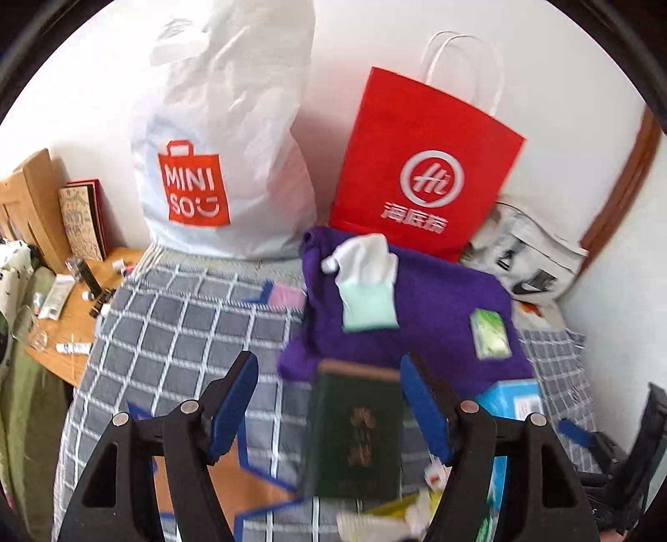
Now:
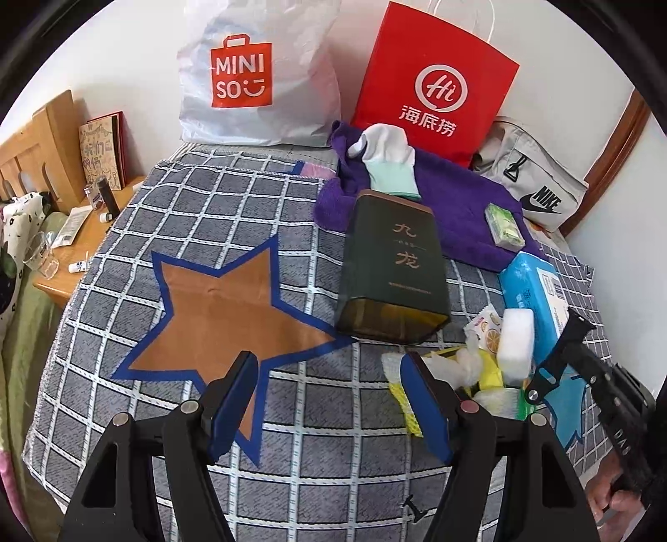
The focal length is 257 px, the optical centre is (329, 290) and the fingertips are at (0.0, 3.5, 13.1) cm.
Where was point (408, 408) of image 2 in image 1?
out of view
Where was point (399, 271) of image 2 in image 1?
[349, 470]
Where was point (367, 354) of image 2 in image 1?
[325, 507]
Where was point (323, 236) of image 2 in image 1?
[288, 392]
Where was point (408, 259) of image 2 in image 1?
[362, 456]
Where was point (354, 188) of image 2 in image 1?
[325, 323]
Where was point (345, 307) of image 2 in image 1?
[304, 480]
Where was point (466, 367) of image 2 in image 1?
[411, 526]
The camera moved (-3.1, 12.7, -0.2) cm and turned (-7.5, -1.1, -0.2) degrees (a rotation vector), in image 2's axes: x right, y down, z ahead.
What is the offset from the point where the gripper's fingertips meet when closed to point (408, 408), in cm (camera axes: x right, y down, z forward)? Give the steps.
Same point in image 1: out of view, so can't triangulate
Depth ≈ 17.0 cm
Right of the camera ≈ 5.8 cm
Down from the camera ≈ 8.8 cm
From the fingertips = (right, down, depth) - fingertips = (5.8, 8.8, 17.0) - (0.0, 3.5, 13.1) = (5.8, 5.3, 3.9) cm
Between the fingers? no
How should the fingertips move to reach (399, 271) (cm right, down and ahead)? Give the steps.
Same point in image 1: (349, 470)
Lens distortion: too large to triangulate
Depth ≈ 17.7 cm
Right of the camera = (x - centre x) × depth / focal length = (399 - 329) × 17.7 / 257 = 4.8 cm
Down from the camera = (y - centre y) × depth / focal length = (271 - 290) × 17.7 / 257 = -1.3 cm
From the fingertips = (right, down, depth) - fingertips = (4.8, -1.3, 17.7) - (0.0, 3.5, 13.1) = (4.8, -4.8, 4.6) cm
Between the fingers? no
